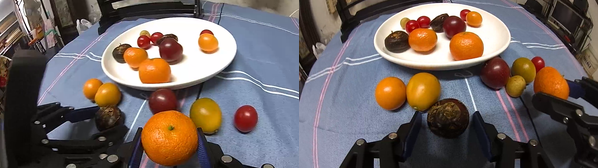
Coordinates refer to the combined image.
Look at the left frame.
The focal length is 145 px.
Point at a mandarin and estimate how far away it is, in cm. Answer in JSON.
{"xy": [169, 138], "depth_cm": 9.7}
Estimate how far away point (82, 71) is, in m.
0.29
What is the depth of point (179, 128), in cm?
10.3
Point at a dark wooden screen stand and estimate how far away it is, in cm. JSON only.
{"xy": [141, 5], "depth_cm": 41.0}
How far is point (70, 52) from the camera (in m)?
0.38
